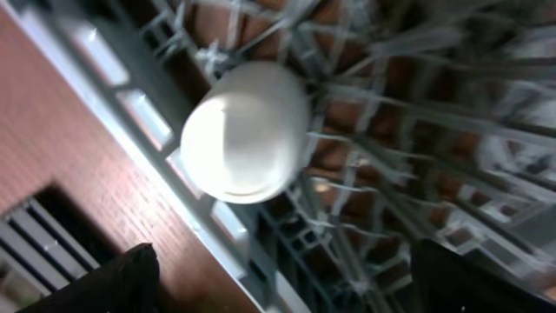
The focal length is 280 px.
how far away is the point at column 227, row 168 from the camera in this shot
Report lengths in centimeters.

approx. 14.0 cm

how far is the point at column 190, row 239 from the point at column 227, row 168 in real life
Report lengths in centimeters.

approx. 15.4 cm

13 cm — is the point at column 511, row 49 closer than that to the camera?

no

